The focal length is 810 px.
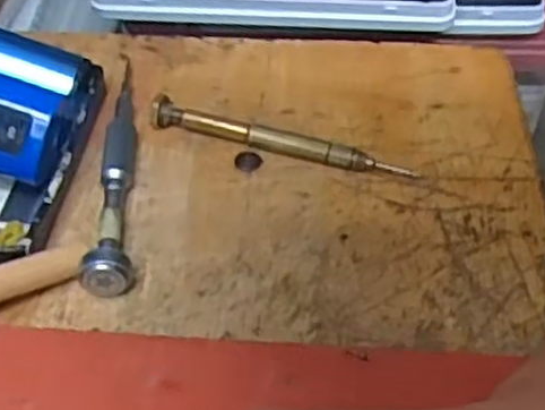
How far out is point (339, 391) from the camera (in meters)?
0.253

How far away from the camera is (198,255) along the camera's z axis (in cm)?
29.5

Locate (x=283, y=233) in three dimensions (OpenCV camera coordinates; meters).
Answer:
(0.004, 0.011, 0.302)

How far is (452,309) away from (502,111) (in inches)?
4.22

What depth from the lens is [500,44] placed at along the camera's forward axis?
421 mm

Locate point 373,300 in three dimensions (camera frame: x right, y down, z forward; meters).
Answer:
(0.035, 0.033, 0.283)

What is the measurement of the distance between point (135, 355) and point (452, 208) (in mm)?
131

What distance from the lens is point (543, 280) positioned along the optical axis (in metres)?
0.289

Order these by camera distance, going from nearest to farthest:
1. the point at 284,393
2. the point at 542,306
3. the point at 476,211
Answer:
the point at 284,393 → the point at 542,306 → the point at 476,211

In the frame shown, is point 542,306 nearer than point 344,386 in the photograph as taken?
No

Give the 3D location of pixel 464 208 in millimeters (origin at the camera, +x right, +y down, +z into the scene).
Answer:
(73, 1, 311)

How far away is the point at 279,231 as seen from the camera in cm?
30.2

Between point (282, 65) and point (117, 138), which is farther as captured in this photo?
point (282, 65)

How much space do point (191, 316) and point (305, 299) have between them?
4.0 cm

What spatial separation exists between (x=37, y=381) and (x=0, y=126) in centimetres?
8.9

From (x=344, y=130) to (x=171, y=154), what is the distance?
0.237 ft

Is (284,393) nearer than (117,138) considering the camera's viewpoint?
Yes

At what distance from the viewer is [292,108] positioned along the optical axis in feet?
1.137

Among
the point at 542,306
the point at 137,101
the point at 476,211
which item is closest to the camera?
the point at 542,306

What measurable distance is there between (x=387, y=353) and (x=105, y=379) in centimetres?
8.9

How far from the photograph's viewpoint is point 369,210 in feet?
1.015

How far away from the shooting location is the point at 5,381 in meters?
0.253

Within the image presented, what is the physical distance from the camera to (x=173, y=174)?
320 mm
